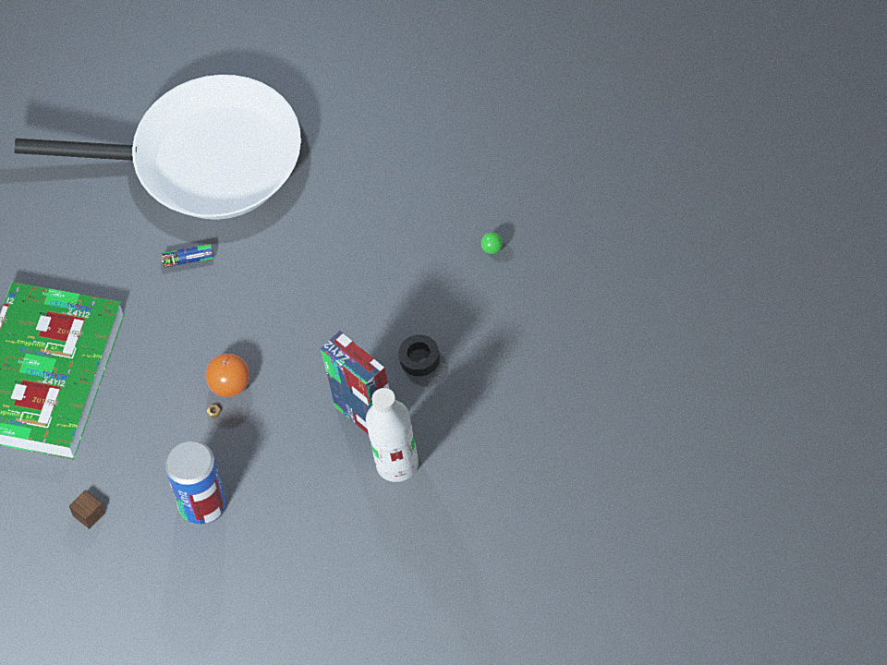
Estimate how far from the lens the box @ (352, 378) is. Use meters.
5.13 metres
In this picture, how far from the camera is the pan @ (203, 146) in meters?
5.51 metres
Would pixel (481, 503) be more than 2.5 metres from the camera in this shot? Reply YES or NO.
YES
Depth of the book @ (52, 366) from the viewer in meters?
5.31 metres
Estimate depth: the can @ (195, 482). Use meters.
5.10 metres
What is the distance between the camera and pixel (10, 231) in meters?
5.47 metres
Along the viewing direction, how far away is pixel (236, 222) in meters?
5.45 metres
how far away is pixel (783, 464) from the camera in this shot
Use meters.
5.17 metres
